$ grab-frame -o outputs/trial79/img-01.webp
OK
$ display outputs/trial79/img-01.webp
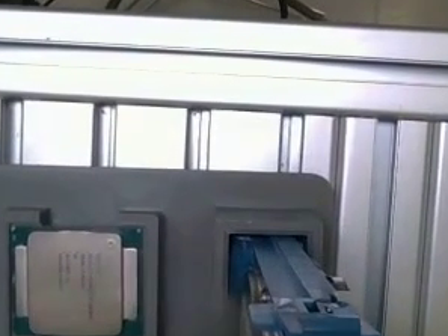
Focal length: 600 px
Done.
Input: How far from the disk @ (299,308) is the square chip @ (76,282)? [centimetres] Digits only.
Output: 12.0
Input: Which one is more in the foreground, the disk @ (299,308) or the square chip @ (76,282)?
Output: disk
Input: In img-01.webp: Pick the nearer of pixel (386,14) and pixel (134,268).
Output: pixel (134,268)
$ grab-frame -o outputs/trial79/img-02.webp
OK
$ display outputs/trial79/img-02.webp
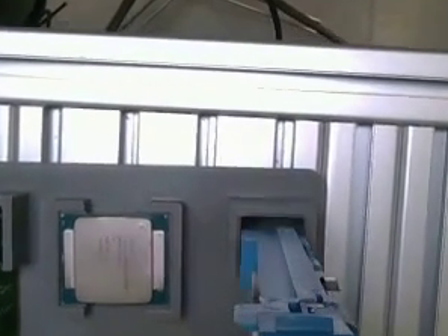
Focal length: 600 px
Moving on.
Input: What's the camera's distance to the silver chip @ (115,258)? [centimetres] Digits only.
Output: 28.5
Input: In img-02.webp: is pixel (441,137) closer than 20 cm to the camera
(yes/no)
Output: No
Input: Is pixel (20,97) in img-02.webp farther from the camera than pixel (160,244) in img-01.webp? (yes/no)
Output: Yes
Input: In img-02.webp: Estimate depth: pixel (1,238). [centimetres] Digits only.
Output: 28.4
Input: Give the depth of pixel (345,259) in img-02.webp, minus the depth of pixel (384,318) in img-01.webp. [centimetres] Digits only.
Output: 5.2
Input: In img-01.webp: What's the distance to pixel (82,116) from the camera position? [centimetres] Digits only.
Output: 25.2
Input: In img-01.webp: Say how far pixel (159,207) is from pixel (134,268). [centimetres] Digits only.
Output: 2.6
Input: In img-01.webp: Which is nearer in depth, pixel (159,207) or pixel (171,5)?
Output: pixel (159,207)
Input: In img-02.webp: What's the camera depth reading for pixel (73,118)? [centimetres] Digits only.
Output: 30.4
